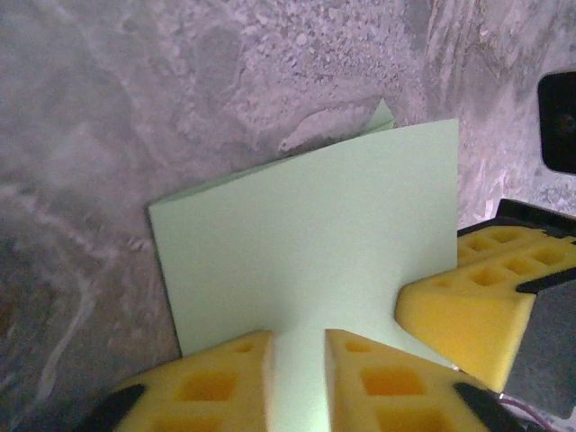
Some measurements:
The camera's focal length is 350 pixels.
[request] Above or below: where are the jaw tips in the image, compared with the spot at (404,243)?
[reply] below
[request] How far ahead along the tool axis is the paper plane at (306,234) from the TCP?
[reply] about 0.012 meters
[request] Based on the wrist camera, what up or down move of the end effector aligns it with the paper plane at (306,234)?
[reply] 0.028 meters up
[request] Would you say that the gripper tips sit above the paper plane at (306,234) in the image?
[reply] no
